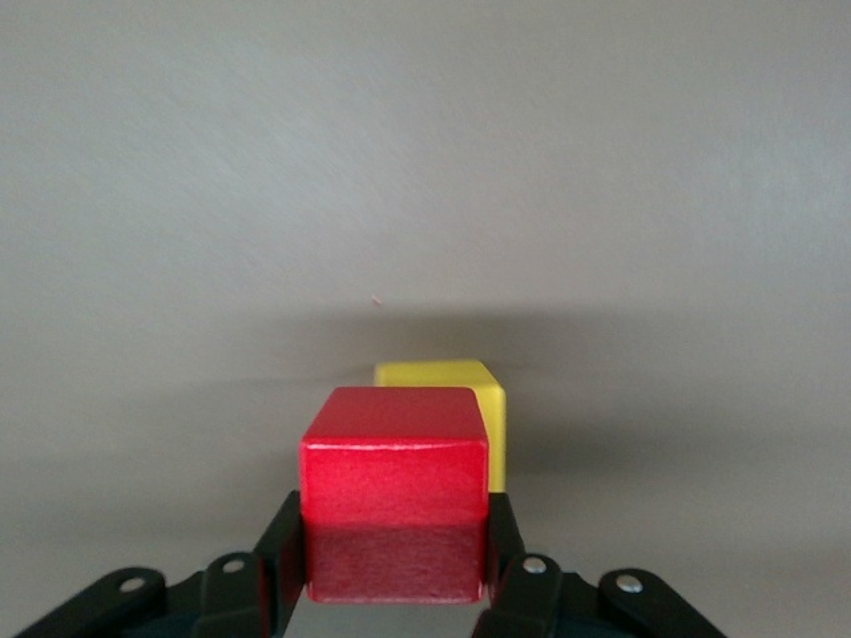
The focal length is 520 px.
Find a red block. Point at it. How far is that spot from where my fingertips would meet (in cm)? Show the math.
Where the fingertips would meet: pixel (397, 519), depth: about 16.4 cm
Red block: pixel (394, 492), depth: about 13.7 cm
Ahead = object depth - fingertip depth = 13.7 - 16.4 = -2.7 cm
Right of the fingertips: about 0.1 cm
Down from the fingertips: about -1.8 cm
Total distance = sqrt(ahead^2 + right^2 + down^2) = sqrt((-2.7)^2 + 0.1^2 + (-1.8)^2) = 3.2 cm
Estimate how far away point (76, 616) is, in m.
0.096
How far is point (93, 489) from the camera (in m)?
0.236
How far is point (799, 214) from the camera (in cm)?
24.2
